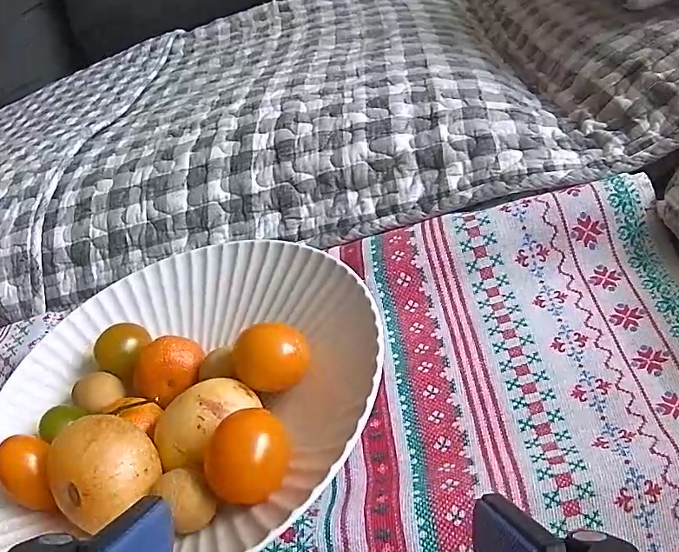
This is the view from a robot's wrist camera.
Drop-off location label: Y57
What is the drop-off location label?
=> The drop-off location label is Y57.
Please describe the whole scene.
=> A white ridged bowl holding orange, green and tan round produce sits on a patterned cloth with red, green and blue designs. Behind it is a quilted grey and white checked cover. Two dark gripper tips show at the bottom edge of the photo.
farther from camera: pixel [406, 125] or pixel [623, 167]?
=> Pixel [406, 125].
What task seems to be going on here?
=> The gripper seems to be set up for picking up or placing produce at the bowl, though it isn't holding anything that can be seen.
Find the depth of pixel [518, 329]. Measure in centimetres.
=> 29 cm.
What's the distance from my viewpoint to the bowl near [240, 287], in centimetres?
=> 34 cm.
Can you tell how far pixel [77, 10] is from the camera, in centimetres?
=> 84 cm.
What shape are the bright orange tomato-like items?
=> They are round, like slightly stretched balls.
